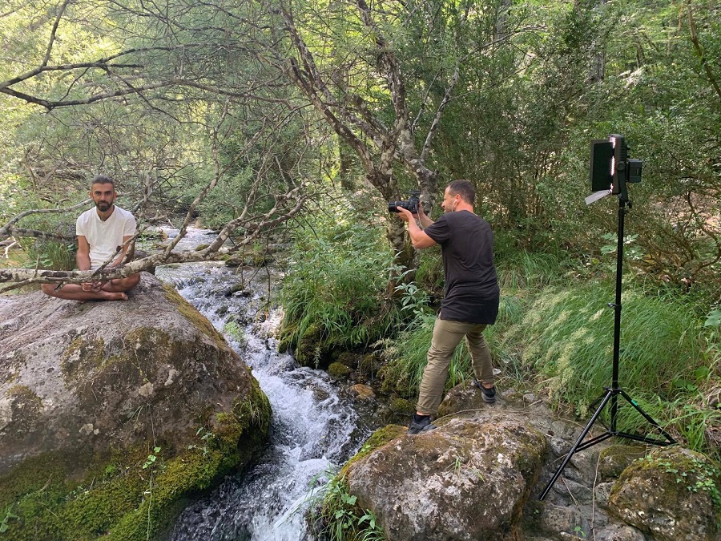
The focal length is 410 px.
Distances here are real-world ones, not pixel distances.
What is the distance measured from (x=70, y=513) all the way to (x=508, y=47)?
255 inches

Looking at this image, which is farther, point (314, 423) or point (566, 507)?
point (314, 423)

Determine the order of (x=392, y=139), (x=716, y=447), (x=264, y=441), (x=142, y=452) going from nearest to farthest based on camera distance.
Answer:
(x=716, y=447)
(x=142, y=452)
(x=264, y=441)
(x=392, y=139)

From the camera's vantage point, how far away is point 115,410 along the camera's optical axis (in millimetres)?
2986

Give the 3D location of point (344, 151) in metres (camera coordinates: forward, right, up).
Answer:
(6.92, -0.26, 2.01)

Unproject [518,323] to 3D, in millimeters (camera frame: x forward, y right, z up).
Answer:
(4305, 1669, -558)

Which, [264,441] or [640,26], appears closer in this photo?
[264,441]

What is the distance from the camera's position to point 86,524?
8.66 feet

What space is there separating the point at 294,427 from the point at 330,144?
15.5 ft

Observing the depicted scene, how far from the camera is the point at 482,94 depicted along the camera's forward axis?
537 cm

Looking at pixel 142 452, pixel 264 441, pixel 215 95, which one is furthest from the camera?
pixel 215 95

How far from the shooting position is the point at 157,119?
234 inches

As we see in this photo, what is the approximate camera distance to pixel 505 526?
2.30m

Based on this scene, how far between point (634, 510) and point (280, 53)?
17.3 ft

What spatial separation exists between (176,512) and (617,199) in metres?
4.59

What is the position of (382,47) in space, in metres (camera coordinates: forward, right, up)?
(4.26, 0.23, 2.32)

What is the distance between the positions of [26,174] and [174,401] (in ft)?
19.3

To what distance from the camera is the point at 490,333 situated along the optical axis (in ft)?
13.9

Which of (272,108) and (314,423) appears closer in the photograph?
(314,423)

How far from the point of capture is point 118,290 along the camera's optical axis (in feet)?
12.1

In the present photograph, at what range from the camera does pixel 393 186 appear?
4766 mm

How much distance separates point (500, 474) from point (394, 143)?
341 centimetres

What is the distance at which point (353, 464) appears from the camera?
2.77m
